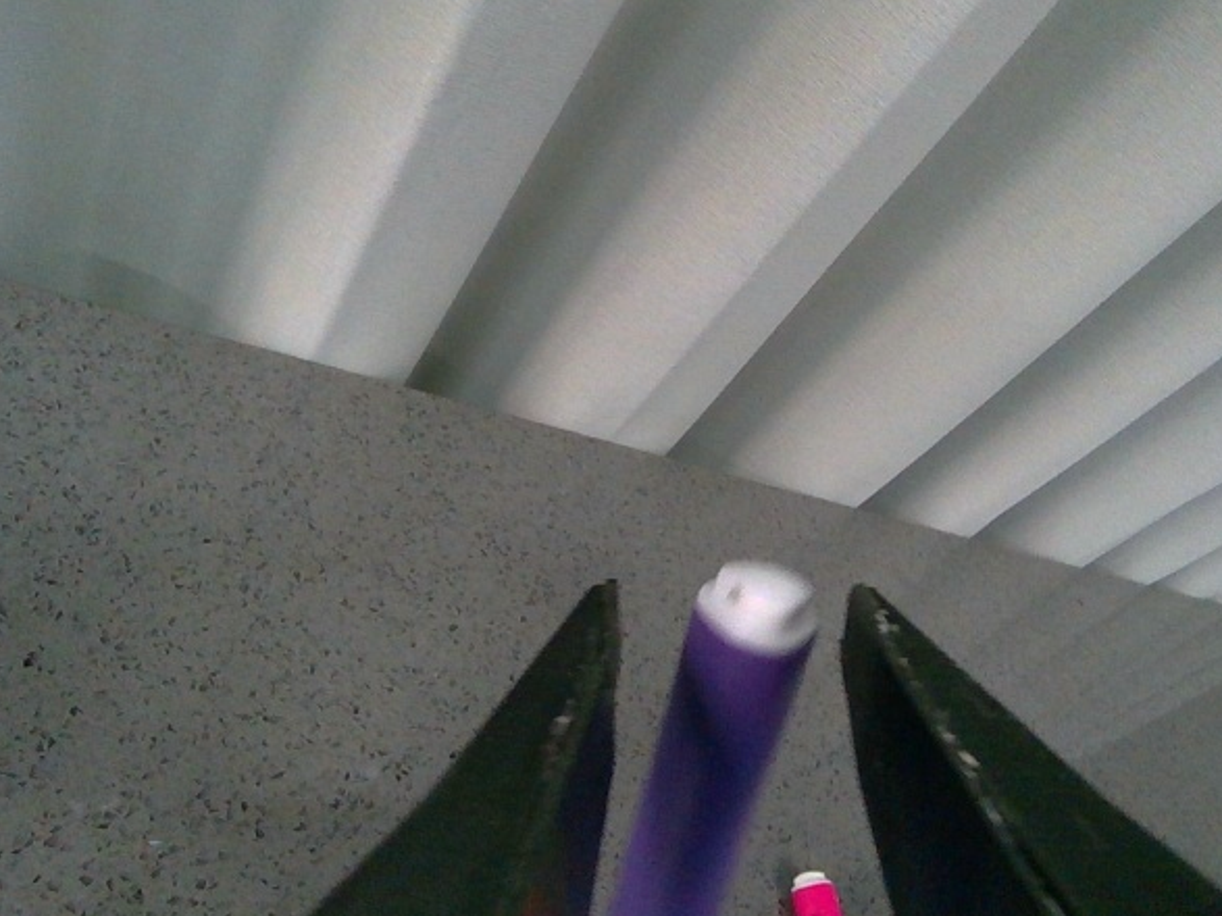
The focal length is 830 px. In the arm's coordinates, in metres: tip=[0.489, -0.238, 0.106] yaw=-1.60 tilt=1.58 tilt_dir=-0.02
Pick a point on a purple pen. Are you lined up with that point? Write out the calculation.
Purple pen: at (754, 619)
Going straight down, the gripper lands at: (721, 617)
Error right in the picture ≈ -0.001 m
Error up in the picture ≈ -0.007 m
Picture right, in the arm's axes = (cos(yaw), sin(yaw)) = (cos(-1.60), sin(-1.60)) = (-0.029, -1.000)
Picture up, in the arm's axes = (-sin(yaw), cos(yaw)) = (1.000, -0.029)
Move = error right * picture right + error up * picture up = -0.001 * (-0.029, -1.000) + (-0.007) * (1.000, -0.029) = (-0.007, 0.001) m
Target = tip + move = (0.489, -0.238) + (-0.007, 0.001) = (0.482, -0.237) m
Distance to move = sqrt((-0.007)^2 + 0.001^2) = 0.007 m
Lined up (within 0.02 m)? 0.007 < 0.02, so yes
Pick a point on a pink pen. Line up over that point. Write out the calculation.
Pink pen: at (812, 889)
Going straight down, the gripper lands at: (721, 617)
Error right in the picture ≈ 0.160 m
Error up in the picture ≈ 0.102 m (as if seen from straight overhead; perspective puts the point's pixel below the landing spot)
Picture right, in the arm's axes = (cos(yaw), sin(yaw)) = (cos(-1.60), sin(-1.60)) = (-0.029, -1.000)
Picture up, in the arm's axes = (-sin(yaw), cos(yaw)) = (1.000, -0.029)
Move = error right * picture right + error up * picture up = 0.160 * (-0.029, -1.000) + 0.102 * (1.000, -0.029) = (0.097, -0.163) m
Target = tip + move = (0.489, -0.238) + (0.097, -0.163) = (0.586, -0.401) m
Distance to move = sqrt(0.097^2 + (-0.163)^2) = 0.190 m
Lined up before the move (within 0.02 m)? 0.190 >= 0.02, so no
